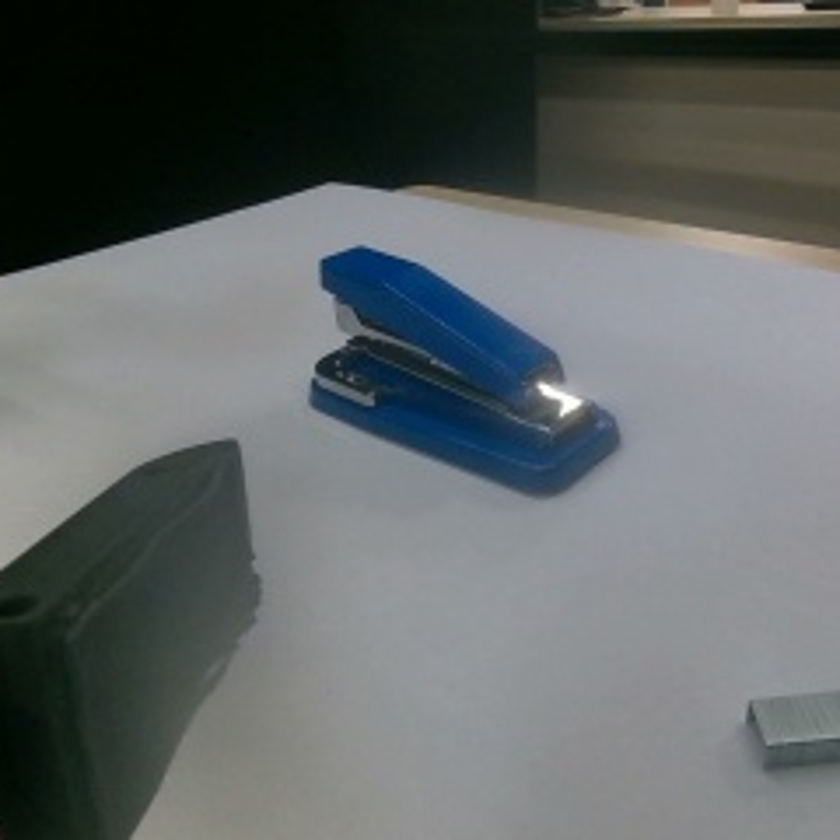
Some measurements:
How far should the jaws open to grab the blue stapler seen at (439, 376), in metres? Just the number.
0.059
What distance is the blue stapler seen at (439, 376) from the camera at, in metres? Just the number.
0.290
